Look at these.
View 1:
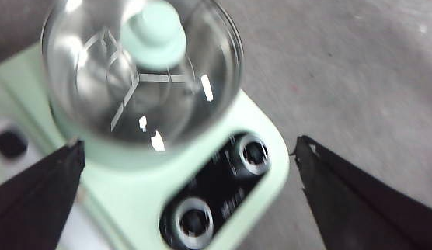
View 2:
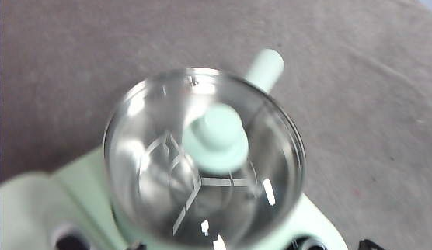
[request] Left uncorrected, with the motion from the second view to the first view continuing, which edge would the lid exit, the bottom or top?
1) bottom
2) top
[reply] 2
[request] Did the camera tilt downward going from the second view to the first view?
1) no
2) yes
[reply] 2
